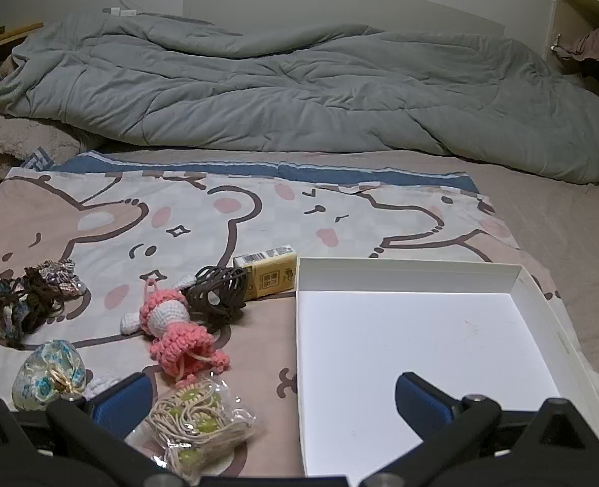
The estimated depth of pixel (x=102, y=352) from the camera is 36 cm.
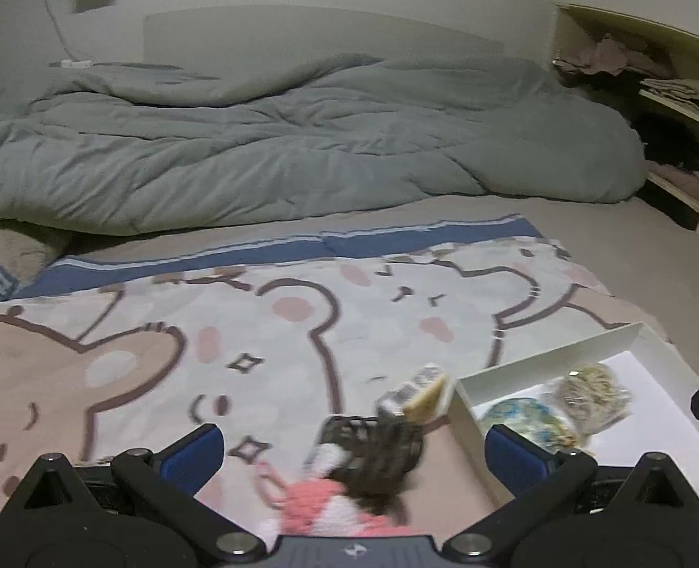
The estimated depth of pixel (x=123, y=196) from the camera is 56 cm.
